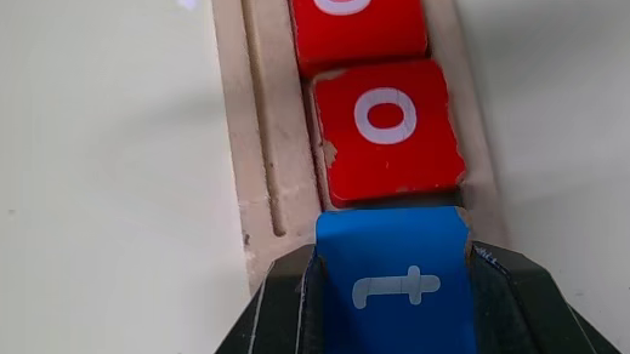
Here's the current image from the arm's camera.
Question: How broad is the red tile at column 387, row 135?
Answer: About 1.2 in

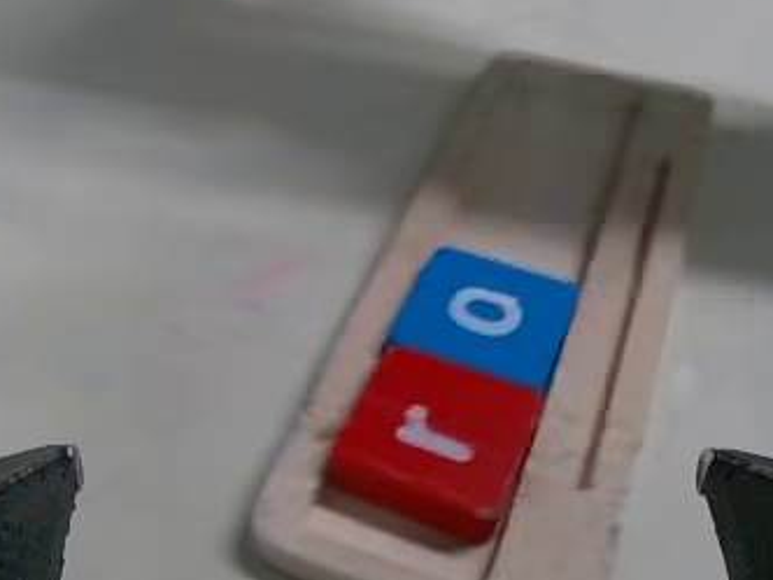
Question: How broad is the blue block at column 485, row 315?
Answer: About 1.2 in

